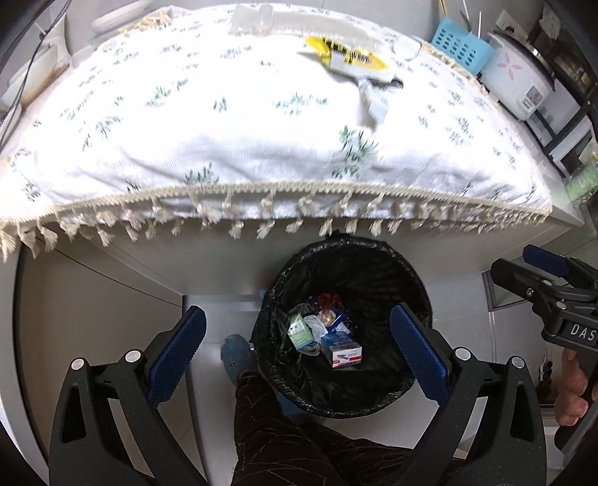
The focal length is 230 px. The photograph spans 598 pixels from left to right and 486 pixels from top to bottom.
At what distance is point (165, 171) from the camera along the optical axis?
0.13 m

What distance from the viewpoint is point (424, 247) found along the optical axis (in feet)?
1.42

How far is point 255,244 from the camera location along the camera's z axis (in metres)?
0.35

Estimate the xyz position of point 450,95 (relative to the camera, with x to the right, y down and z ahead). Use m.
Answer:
(0.227, -0.221, 0.227)

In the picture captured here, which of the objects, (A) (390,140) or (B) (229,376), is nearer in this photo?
(A) (390,140)

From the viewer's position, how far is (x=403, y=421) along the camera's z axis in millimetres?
781

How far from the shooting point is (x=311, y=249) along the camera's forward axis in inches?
13.16

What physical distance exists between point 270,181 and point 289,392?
0.872 feet

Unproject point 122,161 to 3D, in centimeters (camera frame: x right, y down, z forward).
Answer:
(-12.1, -5.8, 11.7)

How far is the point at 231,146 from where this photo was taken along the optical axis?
0.13 meters

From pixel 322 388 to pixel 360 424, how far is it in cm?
74.3

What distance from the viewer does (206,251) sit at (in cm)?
36.0

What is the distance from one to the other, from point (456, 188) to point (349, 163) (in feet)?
0.41

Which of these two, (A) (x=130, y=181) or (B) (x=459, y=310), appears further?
(B) (x=459, y=310)

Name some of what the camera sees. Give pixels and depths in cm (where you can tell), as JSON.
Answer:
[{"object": "black-lined trash bin", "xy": [346, 329], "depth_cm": 54.1}, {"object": "green carton", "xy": [299, 332], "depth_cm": 49.6}, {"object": "white floral tablecloth", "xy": [262, 142], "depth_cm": 13.4}, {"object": "rice cooker", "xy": [520, 82]}, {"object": "red mesh net", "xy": [329, 299]}, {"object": "blue basket", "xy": [460, 49]}]

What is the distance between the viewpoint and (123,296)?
0.38 meters

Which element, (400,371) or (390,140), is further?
(400,371)

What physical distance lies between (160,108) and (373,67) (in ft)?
0.71
